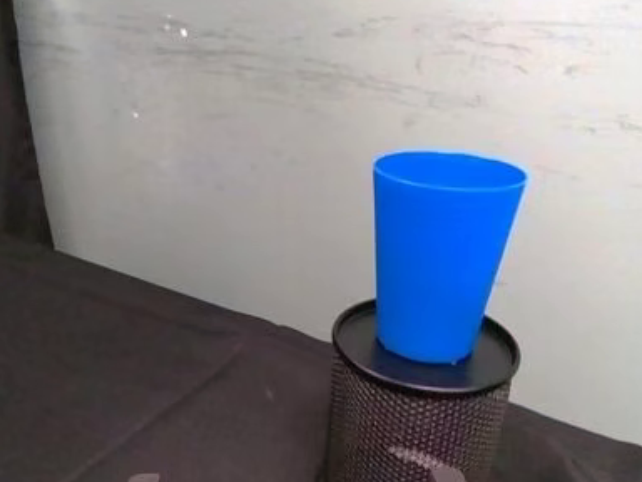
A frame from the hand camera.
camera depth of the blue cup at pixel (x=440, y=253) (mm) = 269
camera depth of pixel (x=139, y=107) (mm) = 889
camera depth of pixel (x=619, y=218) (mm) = 662
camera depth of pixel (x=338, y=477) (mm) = 314
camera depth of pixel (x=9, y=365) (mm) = 425
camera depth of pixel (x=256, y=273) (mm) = 883
